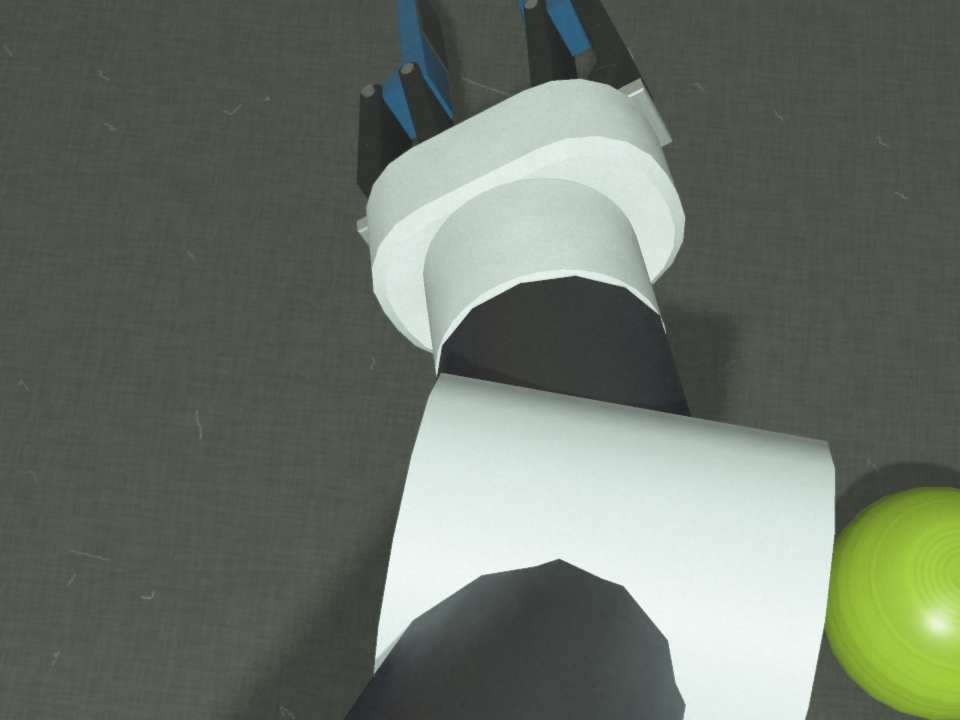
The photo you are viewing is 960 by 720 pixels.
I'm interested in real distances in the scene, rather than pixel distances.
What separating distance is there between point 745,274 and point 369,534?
183 millimetres

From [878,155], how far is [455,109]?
17.7 centimetres

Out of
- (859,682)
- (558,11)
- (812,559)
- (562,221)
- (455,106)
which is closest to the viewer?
(812,559)

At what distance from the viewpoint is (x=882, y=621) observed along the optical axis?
504mm

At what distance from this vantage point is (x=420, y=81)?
0.488m

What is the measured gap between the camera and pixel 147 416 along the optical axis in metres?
0.599

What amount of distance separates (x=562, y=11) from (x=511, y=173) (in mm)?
103

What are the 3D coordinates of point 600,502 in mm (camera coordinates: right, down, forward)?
(24, 28, 305)

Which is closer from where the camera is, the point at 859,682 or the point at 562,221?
the point at 562,221

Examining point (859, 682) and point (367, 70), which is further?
point (367, 70)

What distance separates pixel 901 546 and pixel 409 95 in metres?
0.217

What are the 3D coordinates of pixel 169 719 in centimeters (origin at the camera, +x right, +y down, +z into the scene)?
(-11.1, 12.9, 55.5)

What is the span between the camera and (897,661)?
503 millimetres

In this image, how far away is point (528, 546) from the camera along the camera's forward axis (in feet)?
0.990

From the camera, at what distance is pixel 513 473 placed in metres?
0.307

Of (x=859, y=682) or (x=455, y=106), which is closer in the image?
(x=859, y=682)

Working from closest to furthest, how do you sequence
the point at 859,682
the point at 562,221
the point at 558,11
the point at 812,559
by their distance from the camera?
the point at 812,559 → the point at 562,221 → the point at 558,11 → the point at 859,682

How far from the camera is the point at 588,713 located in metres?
0.278

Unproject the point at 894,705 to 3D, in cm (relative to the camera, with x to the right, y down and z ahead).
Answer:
(14.0, 11.6, 52.1)

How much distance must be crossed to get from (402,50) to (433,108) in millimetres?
43

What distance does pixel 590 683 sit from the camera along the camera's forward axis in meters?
0.282

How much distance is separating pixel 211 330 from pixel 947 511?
28.7 cm

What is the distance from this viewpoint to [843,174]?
2.095ft
